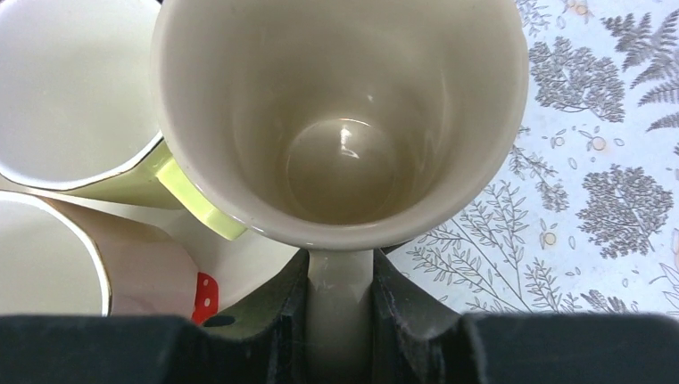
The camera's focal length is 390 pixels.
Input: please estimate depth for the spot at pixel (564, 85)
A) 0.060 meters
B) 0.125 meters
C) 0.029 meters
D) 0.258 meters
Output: D
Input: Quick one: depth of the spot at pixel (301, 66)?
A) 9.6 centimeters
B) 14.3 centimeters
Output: B
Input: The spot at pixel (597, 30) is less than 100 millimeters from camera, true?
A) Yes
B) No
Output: B
